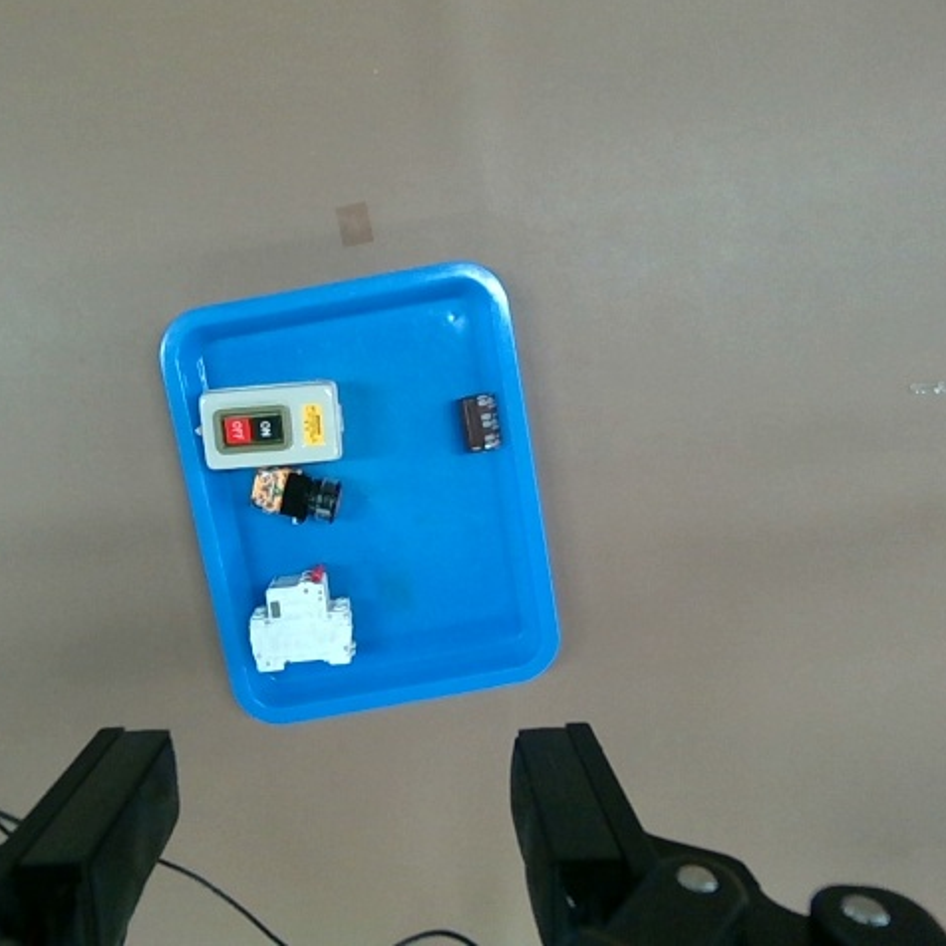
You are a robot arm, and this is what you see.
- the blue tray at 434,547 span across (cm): 26
